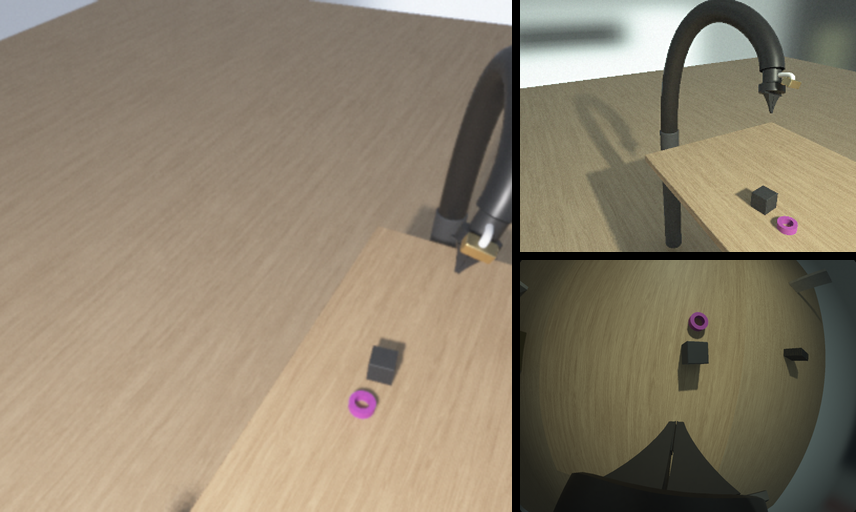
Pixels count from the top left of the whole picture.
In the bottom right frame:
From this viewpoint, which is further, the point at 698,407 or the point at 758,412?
the point at 758,412

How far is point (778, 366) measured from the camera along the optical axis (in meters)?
1.42

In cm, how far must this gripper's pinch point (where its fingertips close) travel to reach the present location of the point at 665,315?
32.5

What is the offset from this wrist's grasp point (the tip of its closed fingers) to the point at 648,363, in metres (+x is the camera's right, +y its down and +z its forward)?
(-0.096, -0.089, 0.233)

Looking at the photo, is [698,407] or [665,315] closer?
[665,315]

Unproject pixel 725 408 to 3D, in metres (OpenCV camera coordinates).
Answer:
(0.127, 0.076, 0.417)

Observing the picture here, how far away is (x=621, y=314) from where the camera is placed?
0.28 metres

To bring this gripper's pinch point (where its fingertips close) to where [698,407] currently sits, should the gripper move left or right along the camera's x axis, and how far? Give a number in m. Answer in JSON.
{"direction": "right", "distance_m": 0.040}

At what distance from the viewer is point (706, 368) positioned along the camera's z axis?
37.8cm

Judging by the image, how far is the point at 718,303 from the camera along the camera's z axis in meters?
0.36

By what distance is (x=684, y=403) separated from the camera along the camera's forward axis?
0.37 metres

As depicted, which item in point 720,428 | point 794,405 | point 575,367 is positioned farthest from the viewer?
point 794,405

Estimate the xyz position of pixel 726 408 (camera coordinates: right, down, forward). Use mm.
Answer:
(129, 74, 418)

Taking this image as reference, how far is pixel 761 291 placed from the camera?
3.990 feet

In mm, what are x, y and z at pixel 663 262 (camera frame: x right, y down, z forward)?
(-80, -414, 288)

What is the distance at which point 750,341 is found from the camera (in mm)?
1221

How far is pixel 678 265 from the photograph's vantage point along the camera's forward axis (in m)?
0.30

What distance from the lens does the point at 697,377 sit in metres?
0.37

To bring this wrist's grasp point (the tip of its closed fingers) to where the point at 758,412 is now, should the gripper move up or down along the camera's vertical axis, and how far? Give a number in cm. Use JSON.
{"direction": "down", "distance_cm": 28.8}

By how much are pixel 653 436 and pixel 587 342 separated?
331 millimetres

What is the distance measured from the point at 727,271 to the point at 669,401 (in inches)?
21.51

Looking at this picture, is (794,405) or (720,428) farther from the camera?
(794,405)

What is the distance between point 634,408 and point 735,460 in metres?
1.58

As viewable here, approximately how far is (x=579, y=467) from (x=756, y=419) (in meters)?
1.66

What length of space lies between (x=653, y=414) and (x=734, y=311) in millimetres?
432

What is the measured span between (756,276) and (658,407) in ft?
6.80

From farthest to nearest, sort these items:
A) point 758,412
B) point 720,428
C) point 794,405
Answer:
point 794,405 > point 758,412 > point 720,428
